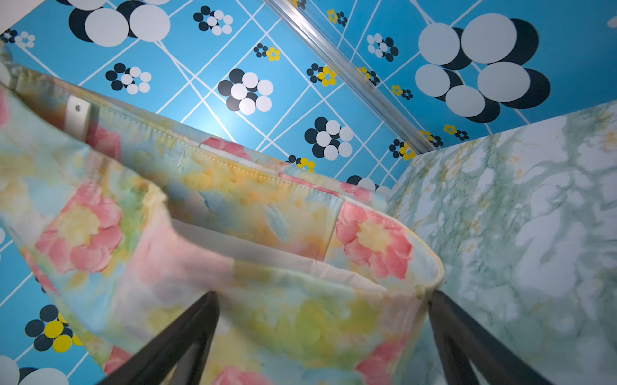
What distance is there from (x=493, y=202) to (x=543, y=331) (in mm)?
160

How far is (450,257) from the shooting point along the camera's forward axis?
294 mm

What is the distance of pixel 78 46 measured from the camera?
503mm

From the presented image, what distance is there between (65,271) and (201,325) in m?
0.105

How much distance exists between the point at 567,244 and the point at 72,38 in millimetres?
933

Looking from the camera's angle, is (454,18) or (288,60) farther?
(288,60)

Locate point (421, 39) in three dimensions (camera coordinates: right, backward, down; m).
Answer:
(0.196, -0.414, -0.253)

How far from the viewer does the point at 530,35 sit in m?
0.304

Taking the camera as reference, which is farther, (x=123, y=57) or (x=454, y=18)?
(x=123, y=57)

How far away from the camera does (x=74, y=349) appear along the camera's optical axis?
18.62 inches

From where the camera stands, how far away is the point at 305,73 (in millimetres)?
602

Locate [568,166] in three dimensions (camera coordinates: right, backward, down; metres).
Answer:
(0.282, -0.243, -0.014)

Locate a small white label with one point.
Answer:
(77, 112)

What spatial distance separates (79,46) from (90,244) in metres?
0.663

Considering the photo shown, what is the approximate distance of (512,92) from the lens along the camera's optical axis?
0.377 m

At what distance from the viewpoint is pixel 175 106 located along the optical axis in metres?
0.536

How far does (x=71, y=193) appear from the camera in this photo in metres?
0.127

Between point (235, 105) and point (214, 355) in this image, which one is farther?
point (235, 105)
